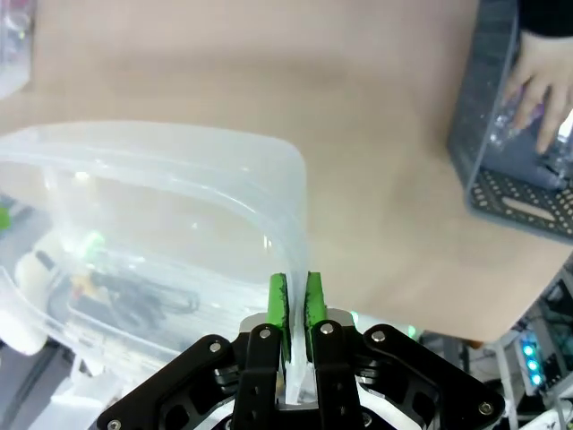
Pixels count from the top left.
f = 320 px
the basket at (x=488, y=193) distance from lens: 0.31 metres
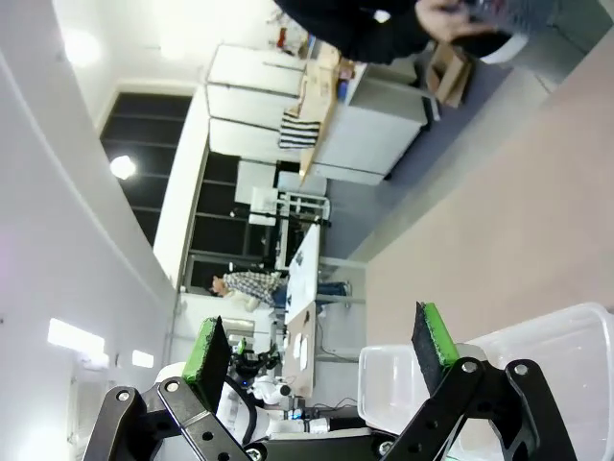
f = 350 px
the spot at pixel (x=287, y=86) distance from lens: 4.72 metres
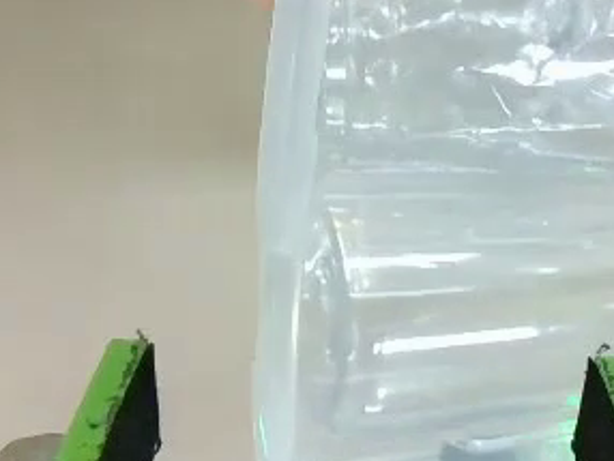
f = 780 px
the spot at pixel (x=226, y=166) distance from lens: 0.46 metres
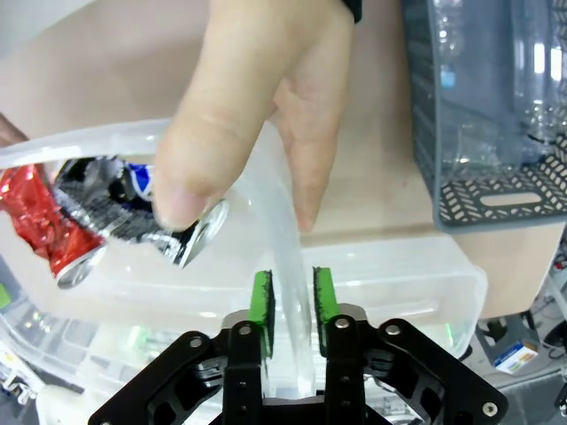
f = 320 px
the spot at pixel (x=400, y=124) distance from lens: 0.34 metres
